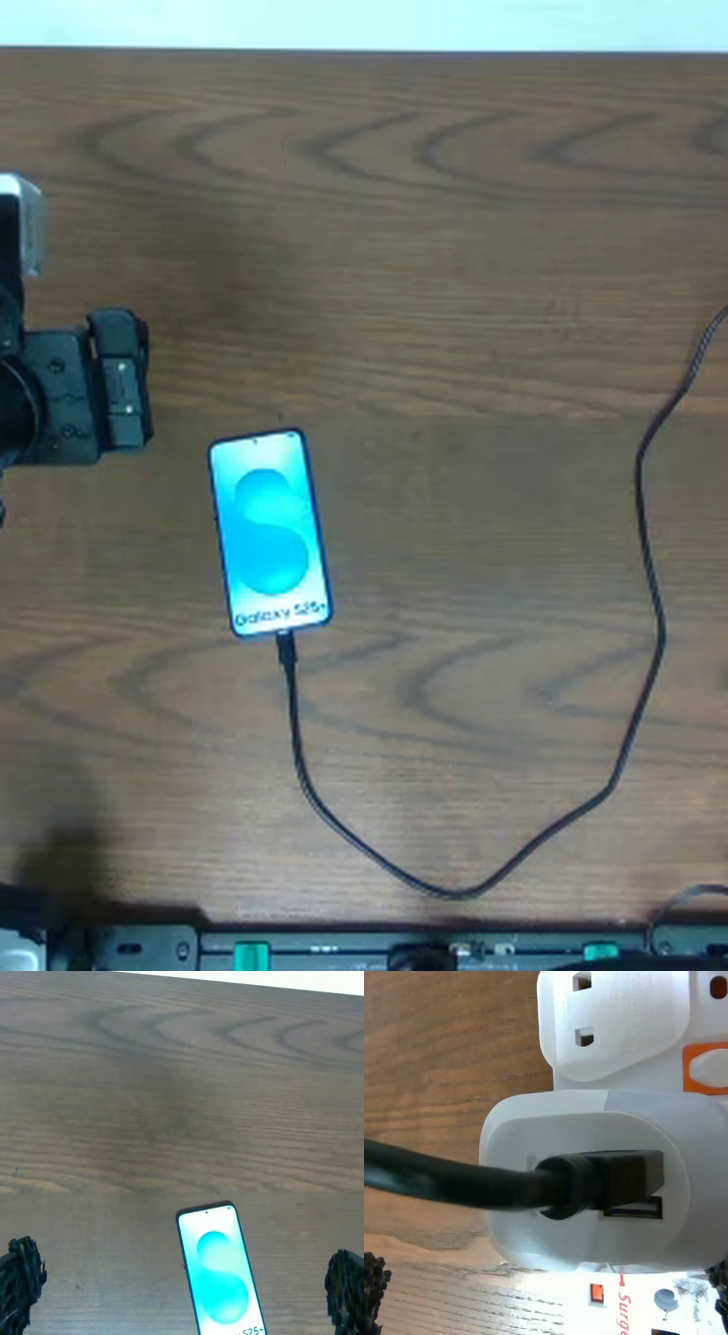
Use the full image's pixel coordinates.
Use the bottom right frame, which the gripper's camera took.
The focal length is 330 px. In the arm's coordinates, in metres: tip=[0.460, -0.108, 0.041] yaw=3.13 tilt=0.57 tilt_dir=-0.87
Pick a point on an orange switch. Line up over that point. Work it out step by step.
Orange switch: at (719, 1068)
Where the gripper would land: (531, 1271)
Gap right in the image ~ 0.050 m
Gap up in the image ~ 0.060 m
Image right, in the arm's axes = (cos(yaw), sin(yaw)) = (cos(3.13), sin(3.13)) = (-1.000, 0.012)
Image up, in the arm's axes = (-sin(yaw), cos(yaw)) = (-0.012, -1.000)
Move = gap right * image right + gap up * image up = 0.050 * (-1.000, 0.012) + 0.060 * (-0.012, -1.000) = (-0.051, -0.059) m
New position = tip + move = (0.460, -0.108) + (-0.051, -0.059) = (0.409, -0.167) m
Length of the move = sqrt((-0.051)**2 + (-0.059)**2) = 0.078 m
Already lined up (within 0.02 m)? 0.078 >= 0.02, so no
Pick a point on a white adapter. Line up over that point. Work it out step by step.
White adapter: at (699, 1188)
Where the gripper would land: (531, 1271)
Gap right in the image ~ 0.043 m
Gap up in the image ~ 0.026 m
Image right, in the arm's axes = (cos(yaw), sin(yaw)) = (cos(3.13), sin(3.13)) = (-1.000, 0.012)
Image up, in the arm's axes = (-sin(yaw), cos(yaw)) = (-0.012, -1.000)
Move = gap right * image right + gap up * image up = 0.043 * (-1.000, 0.012) + 0.026 * (-0.012, -1.000) = (-0.043, -0.025) m
New position = tip + move = (0.460, -0.108) + (-0.043, -0.025) = (0.417, -0.133) m
Length of the move = sqrt((-0.043)**2 + (-0.025)**2) = 0.050 m
Already lined up (within 0.02 m)? 0.050 >= 0.02, so no
